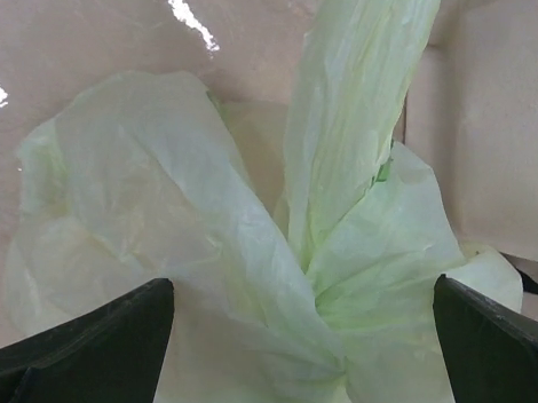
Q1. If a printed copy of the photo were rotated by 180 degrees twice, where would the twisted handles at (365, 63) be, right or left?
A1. Right.

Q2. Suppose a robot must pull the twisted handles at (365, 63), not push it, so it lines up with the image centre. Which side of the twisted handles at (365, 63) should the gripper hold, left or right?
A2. Left.

